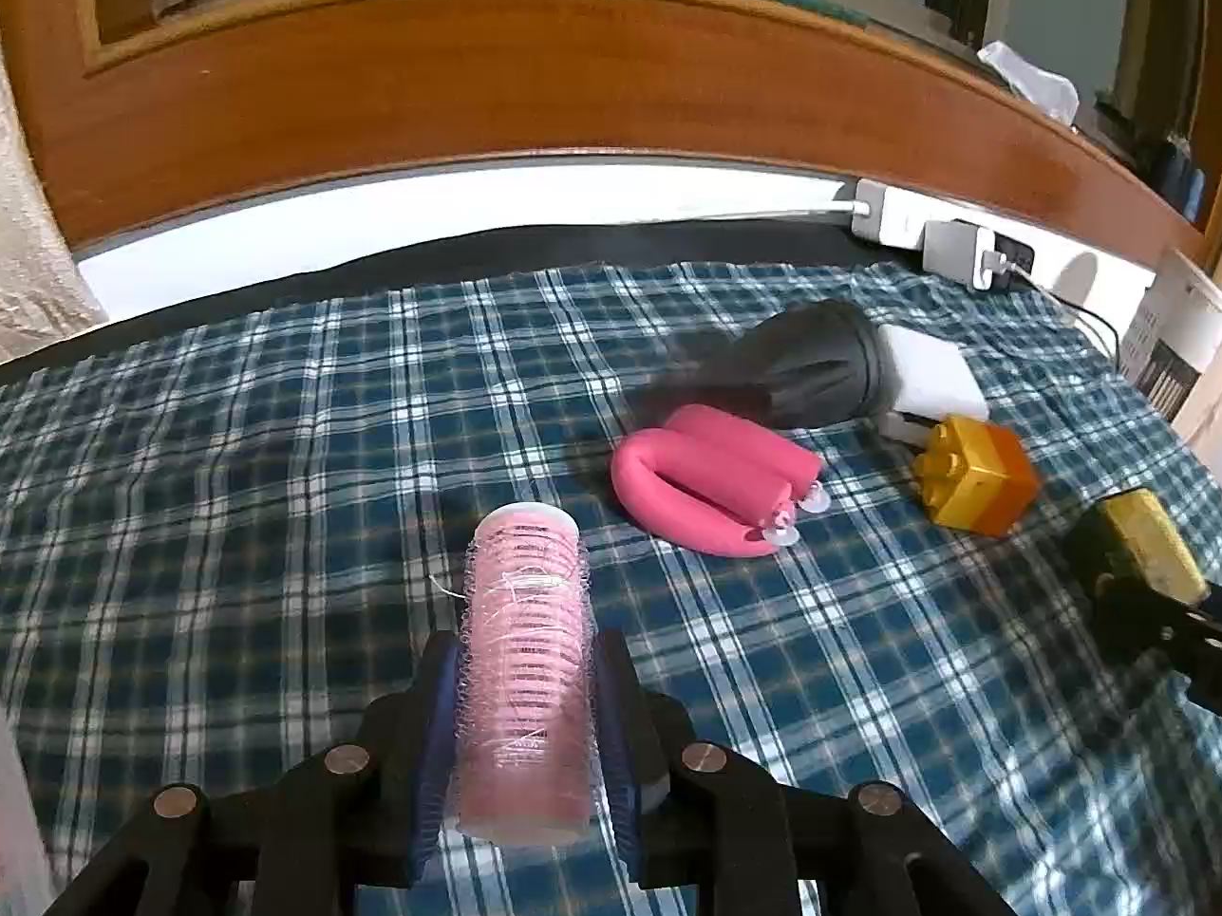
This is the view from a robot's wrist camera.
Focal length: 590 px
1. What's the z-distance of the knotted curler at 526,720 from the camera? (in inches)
3.9
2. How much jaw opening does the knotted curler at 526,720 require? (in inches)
1.0
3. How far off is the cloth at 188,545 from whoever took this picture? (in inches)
7.0
